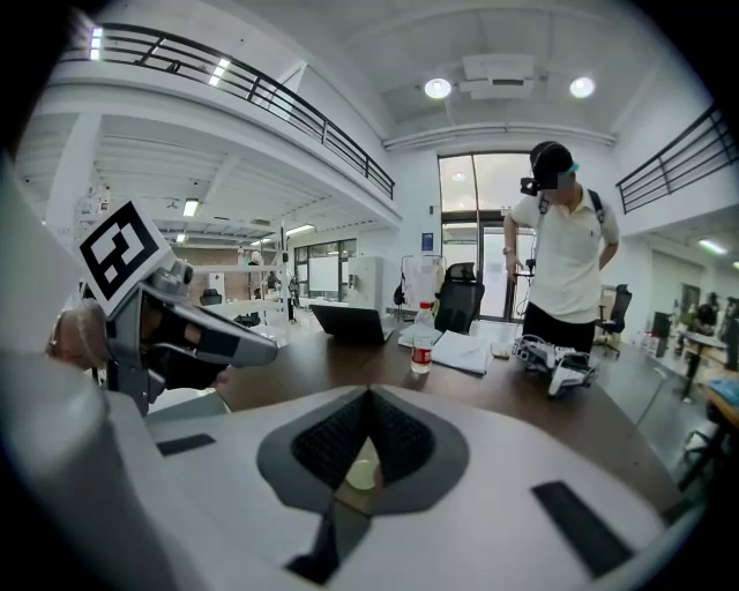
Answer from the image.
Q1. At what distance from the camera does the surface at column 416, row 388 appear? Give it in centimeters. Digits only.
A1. 43.6

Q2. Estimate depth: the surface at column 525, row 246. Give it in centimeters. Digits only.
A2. 303.6

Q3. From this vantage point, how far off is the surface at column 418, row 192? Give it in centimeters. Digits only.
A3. 376.8

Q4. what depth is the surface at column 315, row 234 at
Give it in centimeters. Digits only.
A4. 536.7

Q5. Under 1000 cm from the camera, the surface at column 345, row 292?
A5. yes

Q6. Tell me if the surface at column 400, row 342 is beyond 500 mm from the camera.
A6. yes

